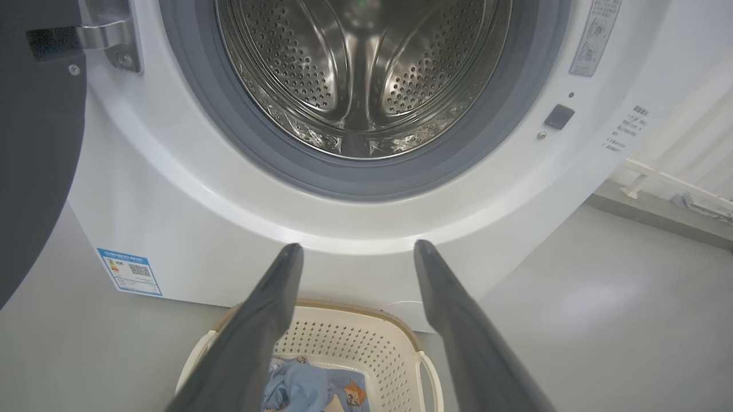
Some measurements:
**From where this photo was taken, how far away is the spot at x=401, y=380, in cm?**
40.0cm

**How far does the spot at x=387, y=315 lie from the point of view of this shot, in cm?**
41.5cm

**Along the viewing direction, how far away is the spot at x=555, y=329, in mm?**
656mm

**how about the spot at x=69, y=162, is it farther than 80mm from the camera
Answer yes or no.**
yes

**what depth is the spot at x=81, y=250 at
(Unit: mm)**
462mm

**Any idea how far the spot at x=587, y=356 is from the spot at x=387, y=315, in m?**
0.547m

